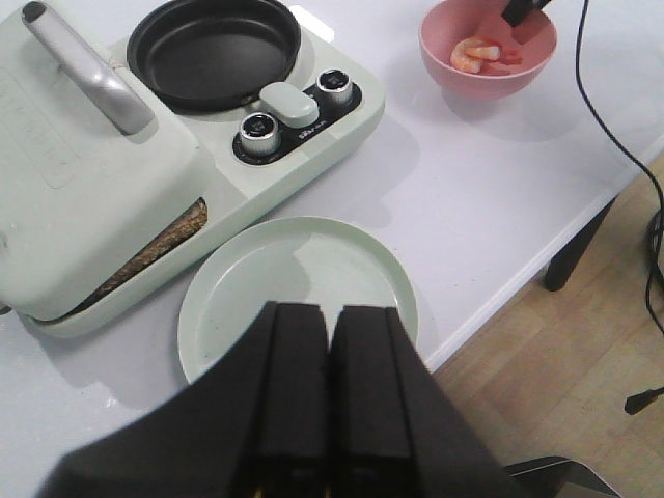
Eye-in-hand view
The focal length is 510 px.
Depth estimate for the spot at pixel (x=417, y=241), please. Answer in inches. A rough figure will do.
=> 18 in, roughly.
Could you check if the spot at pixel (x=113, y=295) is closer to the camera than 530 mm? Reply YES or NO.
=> YES
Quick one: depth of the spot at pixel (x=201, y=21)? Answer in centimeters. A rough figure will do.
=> About 54 cm from the camera.
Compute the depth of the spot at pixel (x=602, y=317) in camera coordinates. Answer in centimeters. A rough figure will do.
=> Estimated at 124 cm.
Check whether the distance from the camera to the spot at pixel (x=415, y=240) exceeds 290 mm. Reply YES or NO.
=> YES
